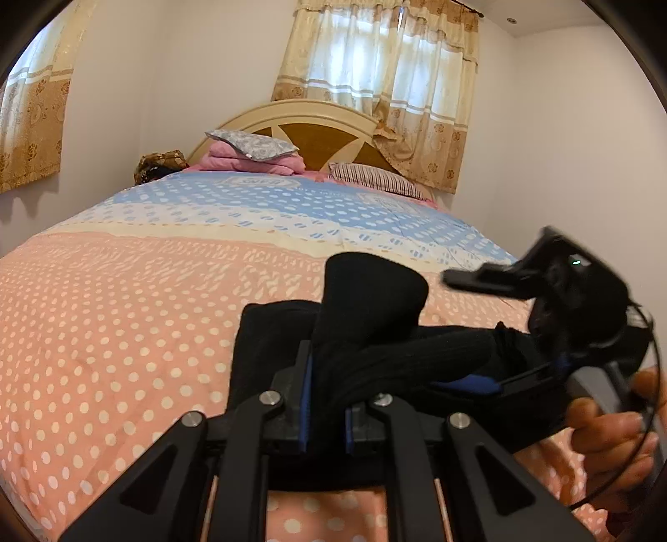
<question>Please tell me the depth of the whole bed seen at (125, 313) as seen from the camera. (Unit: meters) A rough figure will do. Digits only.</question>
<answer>0.20</answer>
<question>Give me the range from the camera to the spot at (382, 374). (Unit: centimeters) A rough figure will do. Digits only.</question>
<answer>10</answer>
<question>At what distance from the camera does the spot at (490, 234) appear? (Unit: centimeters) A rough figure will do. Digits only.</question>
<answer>170</answer>
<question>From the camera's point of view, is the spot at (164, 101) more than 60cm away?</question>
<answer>yes</answer>
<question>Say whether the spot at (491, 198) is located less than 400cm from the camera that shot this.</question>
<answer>yes</answer>
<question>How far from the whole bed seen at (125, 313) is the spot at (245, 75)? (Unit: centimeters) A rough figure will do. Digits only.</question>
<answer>183</answer>
